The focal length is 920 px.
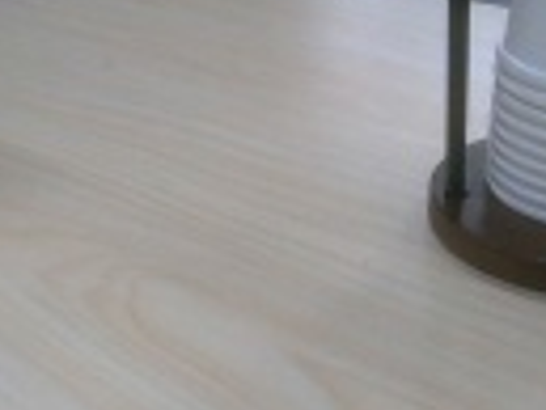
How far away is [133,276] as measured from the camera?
30.4cm

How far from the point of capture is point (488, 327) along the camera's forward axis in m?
0.27

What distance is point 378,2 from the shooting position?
1.888ft

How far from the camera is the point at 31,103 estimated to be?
45.2cm

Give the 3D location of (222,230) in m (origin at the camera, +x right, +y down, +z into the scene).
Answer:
(-0.018, 0.010, 0.328)

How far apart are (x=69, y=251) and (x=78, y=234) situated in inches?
0.46

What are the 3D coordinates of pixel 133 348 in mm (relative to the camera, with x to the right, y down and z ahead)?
(-41, 42, 267)

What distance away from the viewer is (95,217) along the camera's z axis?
34.2 centimetres

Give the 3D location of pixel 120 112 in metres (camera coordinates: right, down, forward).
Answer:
(-0.071, -0.042, 0.436)

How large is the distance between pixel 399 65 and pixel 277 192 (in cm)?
14.8

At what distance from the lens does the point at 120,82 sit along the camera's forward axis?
0.47 m

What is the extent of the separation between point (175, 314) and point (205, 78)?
0.21m

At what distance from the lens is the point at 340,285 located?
0.957ft

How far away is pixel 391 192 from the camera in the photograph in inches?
13.71

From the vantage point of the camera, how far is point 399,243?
1.028ft

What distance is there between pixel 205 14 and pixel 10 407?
0.37 m

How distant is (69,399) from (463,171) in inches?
5.86
